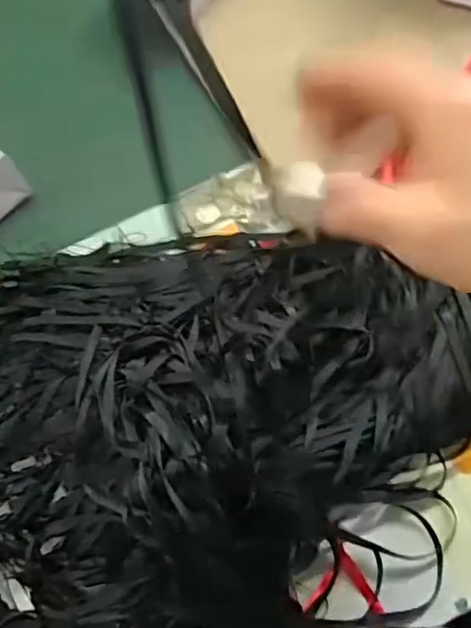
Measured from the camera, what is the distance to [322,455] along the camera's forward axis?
0.421m

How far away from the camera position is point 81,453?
40.9cm

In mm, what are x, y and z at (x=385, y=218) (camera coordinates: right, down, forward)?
(50, -31, 210)

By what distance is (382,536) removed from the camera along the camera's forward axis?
0.418 metres

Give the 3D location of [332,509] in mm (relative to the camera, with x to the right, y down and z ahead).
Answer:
(67, 136, 415)

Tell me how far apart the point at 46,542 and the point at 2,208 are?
28.7 centimetres

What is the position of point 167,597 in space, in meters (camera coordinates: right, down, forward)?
(-0.046, 0.190, 0.390)

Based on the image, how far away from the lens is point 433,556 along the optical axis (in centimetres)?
41.6

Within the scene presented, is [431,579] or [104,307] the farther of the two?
[104,307]

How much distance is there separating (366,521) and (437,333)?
0.144 metres

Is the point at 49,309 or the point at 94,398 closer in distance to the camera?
the point at 94,398

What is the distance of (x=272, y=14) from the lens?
705 millimetres

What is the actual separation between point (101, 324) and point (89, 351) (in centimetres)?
2.6

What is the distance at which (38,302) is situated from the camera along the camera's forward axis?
46.4cm

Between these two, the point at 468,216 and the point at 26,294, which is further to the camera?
the point at 26,294

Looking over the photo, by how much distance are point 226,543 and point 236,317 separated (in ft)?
0.541

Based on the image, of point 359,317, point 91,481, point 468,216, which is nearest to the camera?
point 468,216

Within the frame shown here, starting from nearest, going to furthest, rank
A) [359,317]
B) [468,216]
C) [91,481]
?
[468,216] < [91,481] < [359,317]

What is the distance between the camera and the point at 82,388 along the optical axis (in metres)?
0.422

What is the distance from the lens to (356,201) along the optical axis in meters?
0.211

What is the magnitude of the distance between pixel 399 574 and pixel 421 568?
17 millimetres

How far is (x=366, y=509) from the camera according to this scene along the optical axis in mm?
419
